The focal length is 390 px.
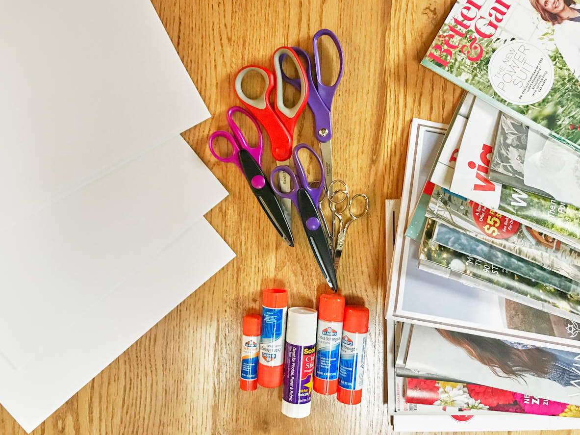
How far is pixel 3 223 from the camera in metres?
0.57

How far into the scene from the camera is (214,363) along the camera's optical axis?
683mm

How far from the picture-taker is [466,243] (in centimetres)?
58

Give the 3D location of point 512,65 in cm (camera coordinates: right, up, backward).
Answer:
(33, 23, -58)

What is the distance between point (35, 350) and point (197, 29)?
56cm

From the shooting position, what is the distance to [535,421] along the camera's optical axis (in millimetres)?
687

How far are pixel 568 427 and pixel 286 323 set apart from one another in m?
0.53

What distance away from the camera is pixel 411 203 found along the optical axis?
0.63 meters

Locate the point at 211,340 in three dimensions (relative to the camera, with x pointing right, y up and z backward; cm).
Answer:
(-14, -21, -68)

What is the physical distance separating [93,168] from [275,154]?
278mm

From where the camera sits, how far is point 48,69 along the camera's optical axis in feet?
1.88

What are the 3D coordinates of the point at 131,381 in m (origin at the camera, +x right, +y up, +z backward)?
(-0.27, -0.28, -0.68)

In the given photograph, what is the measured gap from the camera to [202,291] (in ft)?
2.20

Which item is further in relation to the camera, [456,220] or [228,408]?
[228,408]

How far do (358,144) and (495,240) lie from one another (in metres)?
0.25

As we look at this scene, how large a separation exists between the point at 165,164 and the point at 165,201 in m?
0.06

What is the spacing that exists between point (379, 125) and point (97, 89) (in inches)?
17.5

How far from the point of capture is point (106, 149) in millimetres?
600

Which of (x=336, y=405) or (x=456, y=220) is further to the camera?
(x=336, y=405)

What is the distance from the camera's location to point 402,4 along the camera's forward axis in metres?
0.63
